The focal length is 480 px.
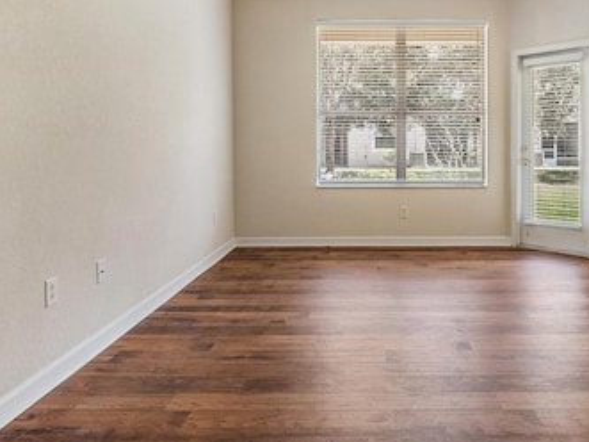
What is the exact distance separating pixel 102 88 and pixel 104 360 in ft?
4.49

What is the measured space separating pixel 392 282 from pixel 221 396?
6.21ft

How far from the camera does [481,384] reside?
2.10m

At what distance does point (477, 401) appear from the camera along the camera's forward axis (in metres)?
1.96

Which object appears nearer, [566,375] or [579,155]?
[566,375]

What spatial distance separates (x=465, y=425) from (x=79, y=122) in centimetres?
215

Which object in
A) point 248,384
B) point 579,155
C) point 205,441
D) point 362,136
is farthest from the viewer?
point 362,136

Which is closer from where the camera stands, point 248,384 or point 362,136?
point 248,384

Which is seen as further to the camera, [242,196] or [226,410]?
[242,196]

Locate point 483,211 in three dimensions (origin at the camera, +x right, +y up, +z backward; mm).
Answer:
(2019, 106, -4845)

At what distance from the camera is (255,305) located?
11.0 feet

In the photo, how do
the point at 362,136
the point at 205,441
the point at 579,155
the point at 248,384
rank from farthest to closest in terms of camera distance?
the point at 362,136
the point at 579,155
the point at 248,384
the point at 205,441

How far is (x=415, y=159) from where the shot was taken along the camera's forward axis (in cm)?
496

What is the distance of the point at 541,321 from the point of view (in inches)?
109

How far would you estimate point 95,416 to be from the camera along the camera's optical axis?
212cm

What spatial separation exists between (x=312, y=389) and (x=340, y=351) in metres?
0.39

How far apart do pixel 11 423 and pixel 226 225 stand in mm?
3021

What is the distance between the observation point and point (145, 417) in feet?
6.80

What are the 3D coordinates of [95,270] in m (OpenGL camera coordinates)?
(-0.97, -0.23, -2.66)

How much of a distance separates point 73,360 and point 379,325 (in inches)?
61.1

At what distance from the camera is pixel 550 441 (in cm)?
167

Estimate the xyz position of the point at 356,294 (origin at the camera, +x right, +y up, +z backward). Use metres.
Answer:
(0.47, -0.51, -3.46)

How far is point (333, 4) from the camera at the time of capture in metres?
4.77
